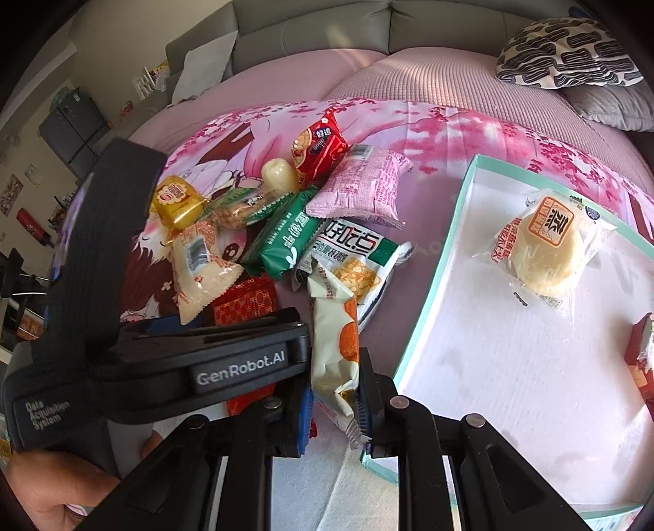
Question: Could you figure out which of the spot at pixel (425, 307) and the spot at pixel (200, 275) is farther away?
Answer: Farther: the spot at pixel (200, 275)

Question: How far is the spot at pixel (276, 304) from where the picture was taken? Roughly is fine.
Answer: I'd estimate 17 centimeters.

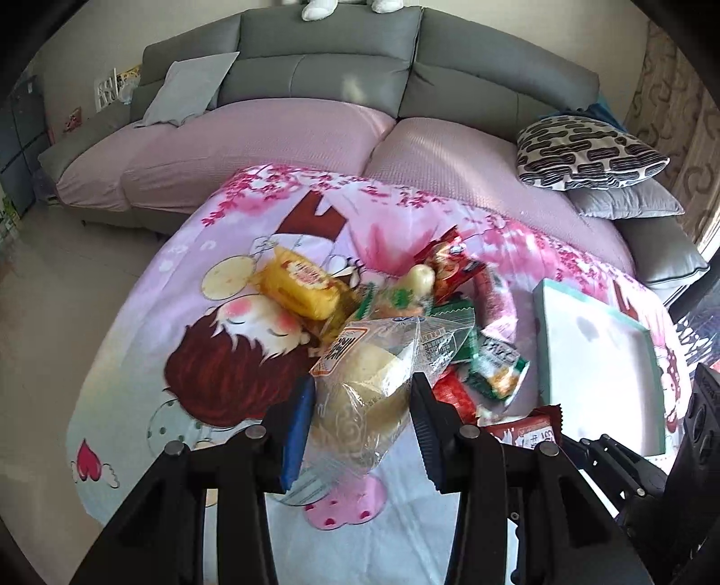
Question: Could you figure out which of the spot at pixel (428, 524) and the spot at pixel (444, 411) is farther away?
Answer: Farther: the spot at pixel (428, 524)

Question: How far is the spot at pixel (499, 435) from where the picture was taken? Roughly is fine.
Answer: I'd estimate 13 centimeters.

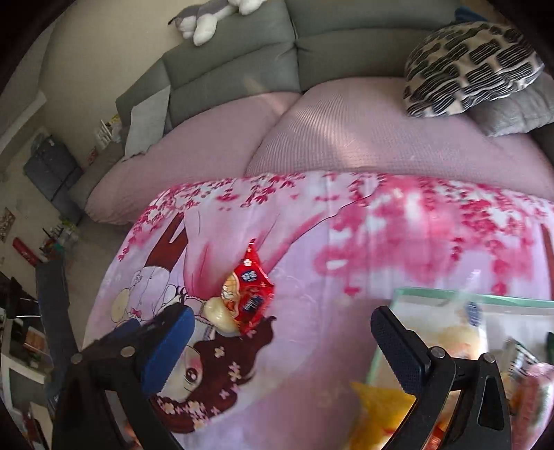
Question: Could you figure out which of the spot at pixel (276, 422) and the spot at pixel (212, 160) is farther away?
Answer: Farther: the spot at pixel (212, 160)

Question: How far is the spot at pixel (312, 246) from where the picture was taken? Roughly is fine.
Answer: I'd estimate 24 centimeters.

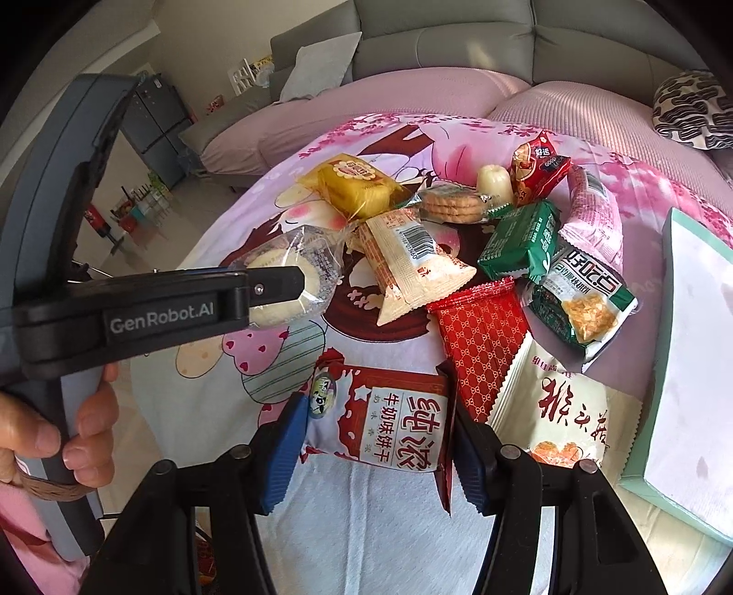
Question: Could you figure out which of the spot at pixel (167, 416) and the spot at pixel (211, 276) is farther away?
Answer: Farther: the spot at pixel (167, 416)

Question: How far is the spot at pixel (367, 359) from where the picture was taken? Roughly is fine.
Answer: I'd estimate 18 centimeters.

